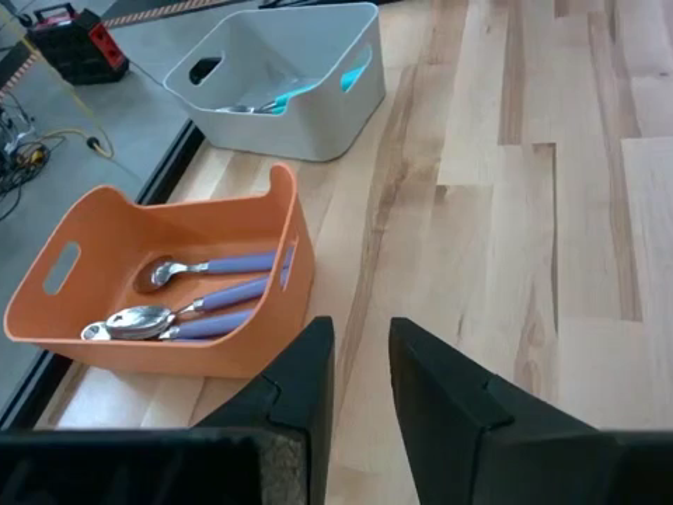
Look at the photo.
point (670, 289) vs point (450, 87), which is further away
point (450, 87)
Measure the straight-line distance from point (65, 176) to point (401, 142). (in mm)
2400 mm
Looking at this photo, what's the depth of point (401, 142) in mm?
414 mm
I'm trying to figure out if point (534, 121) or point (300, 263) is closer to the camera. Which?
point (300, 263)
